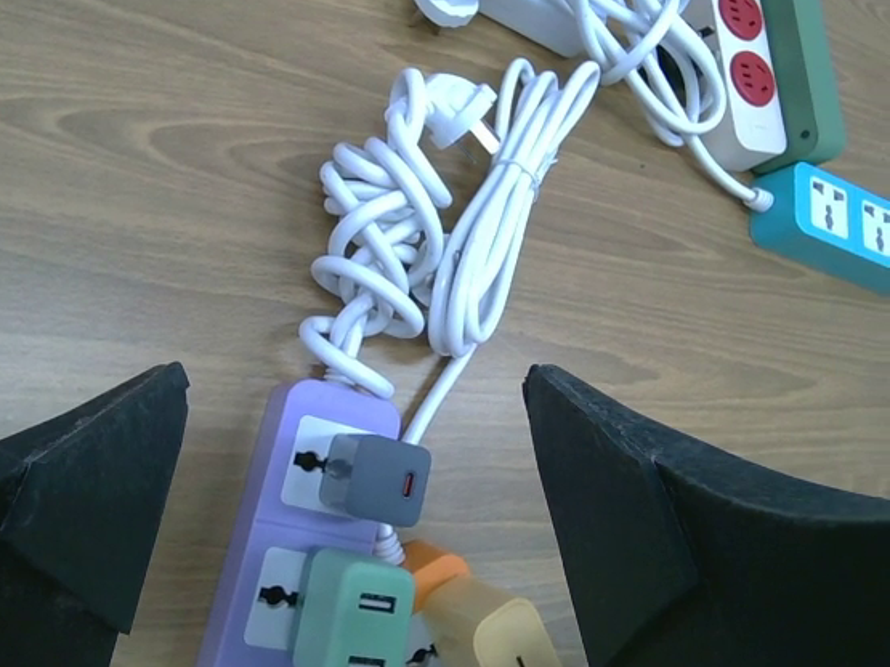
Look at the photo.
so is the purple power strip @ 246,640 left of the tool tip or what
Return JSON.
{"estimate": true}
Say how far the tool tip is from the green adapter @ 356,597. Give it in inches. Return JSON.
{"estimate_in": 3.4}
